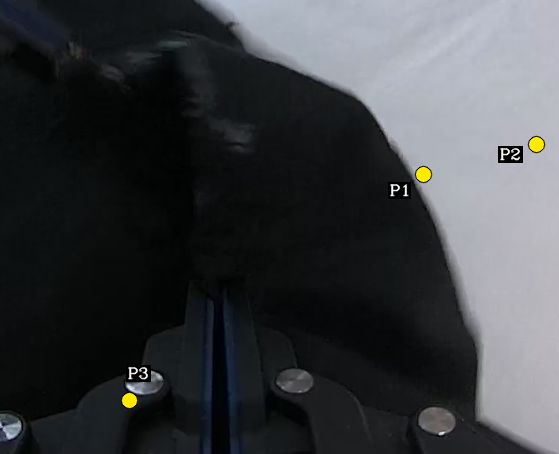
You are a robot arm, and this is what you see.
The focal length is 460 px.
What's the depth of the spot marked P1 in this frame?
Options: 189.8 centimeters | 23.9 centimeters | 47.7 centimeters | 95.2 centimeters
23.9 centimeters
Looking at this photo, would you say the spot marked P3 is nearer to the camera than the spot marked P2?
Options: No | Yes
Yes
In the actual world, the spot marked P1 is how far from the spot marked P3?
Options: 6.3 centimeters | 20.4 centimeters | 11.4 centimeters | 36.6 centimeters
20.4 centimeters
